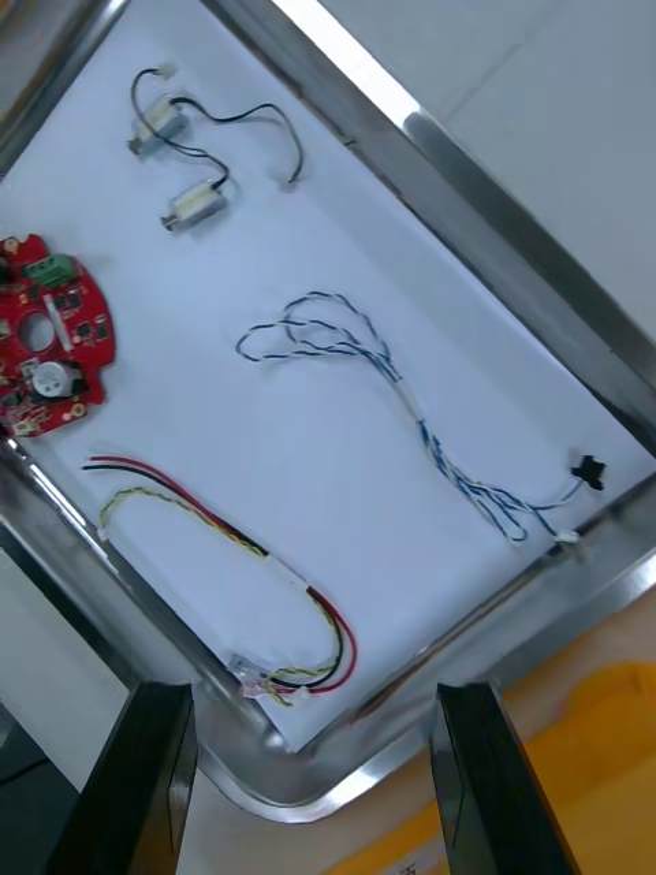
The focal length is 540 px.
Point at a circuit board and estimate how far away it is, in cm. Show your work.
Position in the image: (53, 375)
Endpoints: (57, 254), (57, 427)
Size in pixels = 427 - 254 = 173 px
True size: about 8.0 cm
Depth = focal length * true size / size in pixels = 540 * 8.0 / 173 = 25.0 cm
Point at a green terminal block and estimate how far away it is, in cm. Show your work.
Position in the image: (51, 271)
Endpoints: (32, 280), (73, 263)
Size in pixels = sqrt((73 - 32)^2 + (280 - 263)^2) = 44 px
True size: about 2.1 cm
Depth = focal length * true size / size in pixels = 540 * 2.1 / 44 = 25.8 cm
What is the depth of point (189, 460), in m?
0.256
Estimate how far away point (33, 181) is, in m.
0.253
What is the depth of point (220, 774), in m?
0.242
